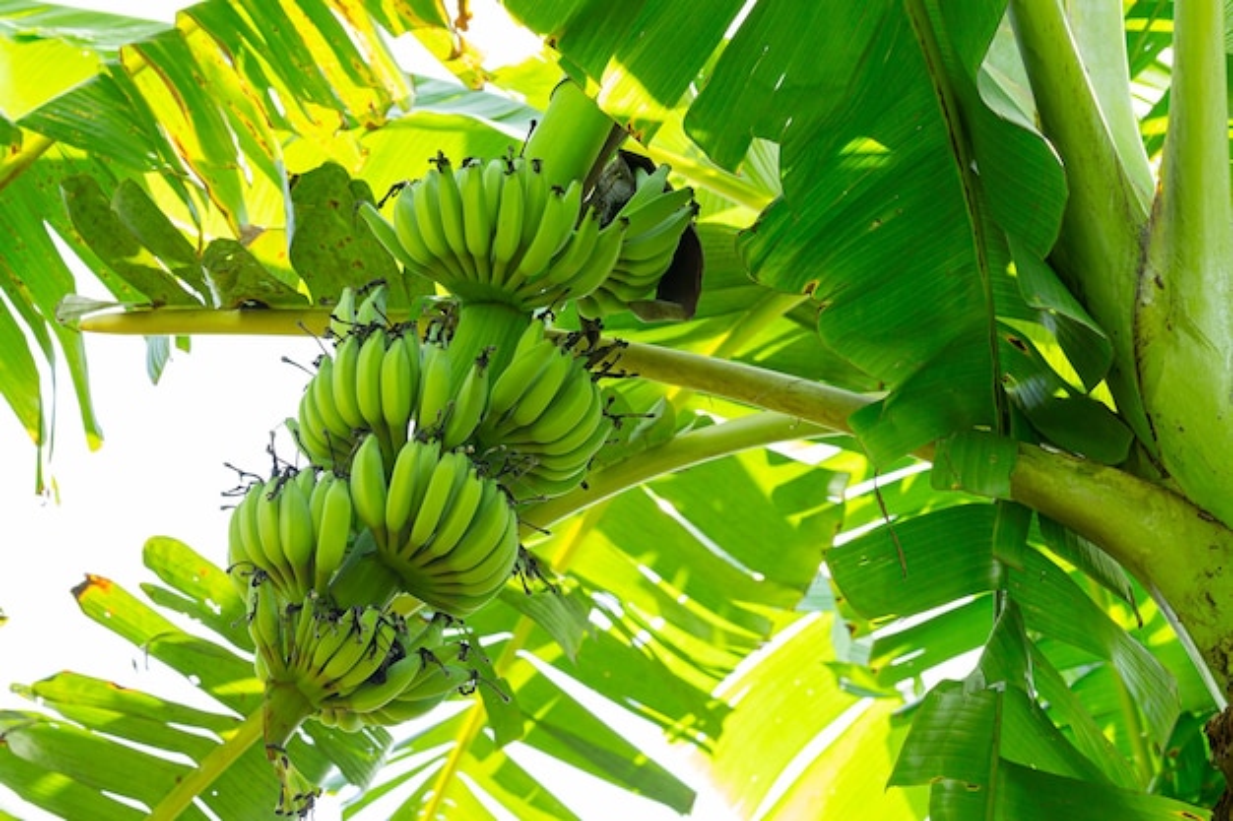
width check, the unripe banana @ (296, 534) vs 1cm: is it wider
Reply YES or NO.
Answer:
YES
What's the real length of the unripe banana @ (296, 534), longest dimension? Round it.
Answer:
10cm end to end.
